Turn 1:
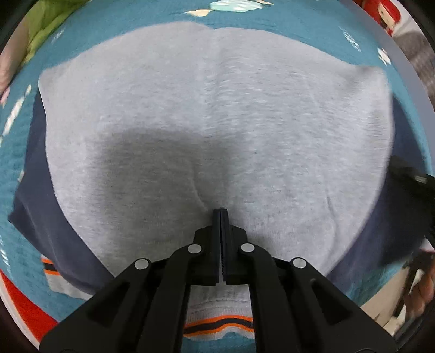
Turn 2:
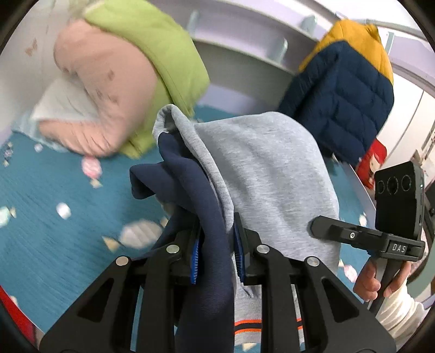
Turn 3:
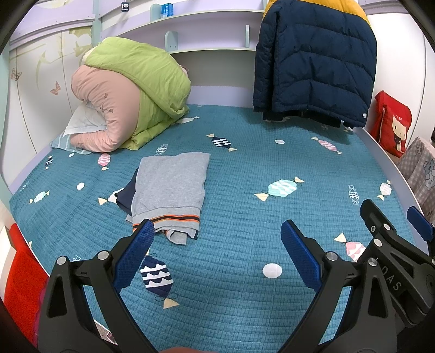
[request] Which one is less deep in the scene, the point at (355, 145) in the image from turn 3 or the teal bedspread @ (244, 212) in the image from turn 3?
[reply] teal bedspread @ (244, 212) in the image from turn 3
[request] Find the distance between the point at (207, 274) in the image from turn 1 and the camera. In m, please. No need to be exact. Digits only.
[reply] 0.06
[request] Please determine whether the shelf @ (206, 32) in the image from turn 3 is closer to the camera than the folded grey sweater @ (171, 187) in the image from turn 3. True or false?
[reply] False
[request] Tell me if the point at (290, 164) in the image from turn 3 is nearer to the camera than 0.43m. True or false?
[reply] False
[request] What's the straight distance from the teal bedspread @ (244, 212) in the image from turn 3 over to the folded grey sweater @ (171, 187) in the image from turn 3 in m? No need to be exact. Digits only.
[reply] 0.20
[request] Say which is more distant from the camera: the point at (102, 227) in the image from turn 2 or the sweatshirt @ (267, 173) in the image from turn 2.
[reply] point at (102, 227) in the image from turn 2
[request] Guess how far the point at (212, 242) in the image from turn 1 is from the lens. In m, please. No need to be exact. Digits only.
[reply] 0.09
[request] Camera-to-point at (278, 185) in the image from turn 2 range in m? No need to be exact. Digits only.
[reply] 0.14
